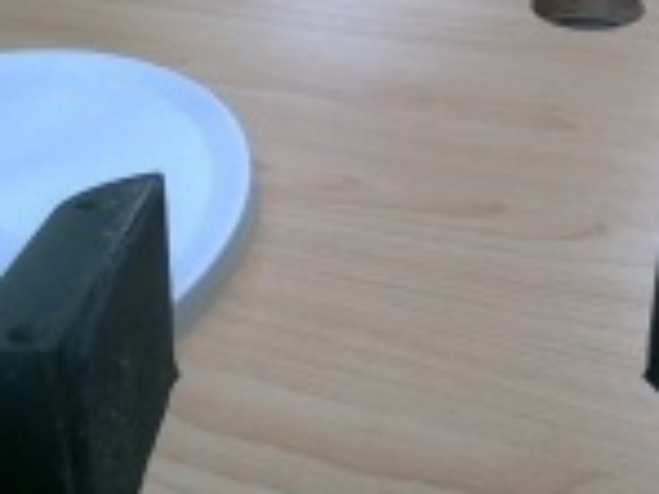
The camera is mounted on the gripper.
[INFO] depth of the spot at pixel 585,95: 36.3 cm
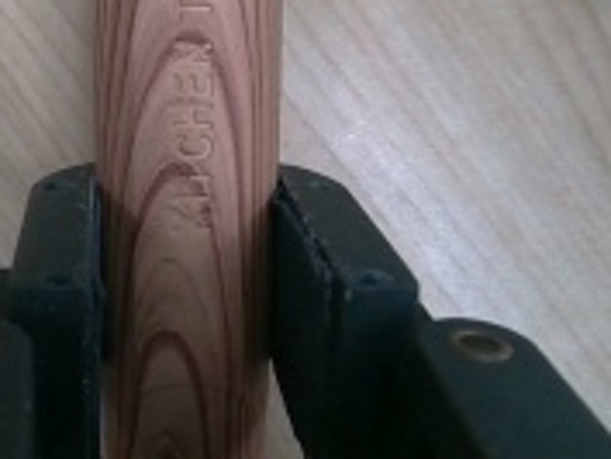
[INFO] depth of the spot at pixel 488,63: 12.4 cm
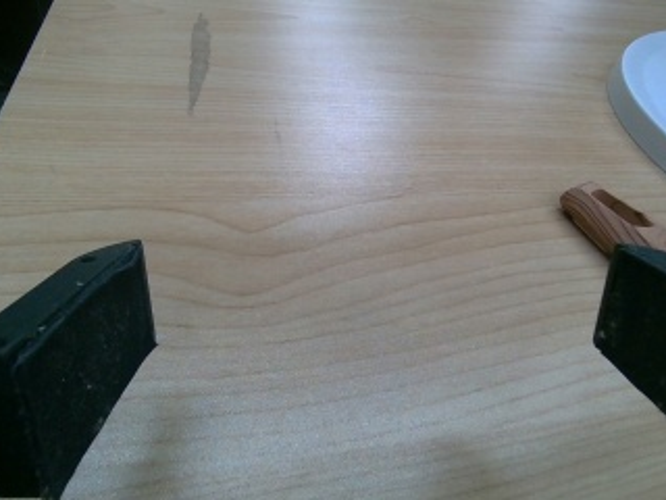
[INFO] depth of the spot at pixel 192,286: 13.4 cm
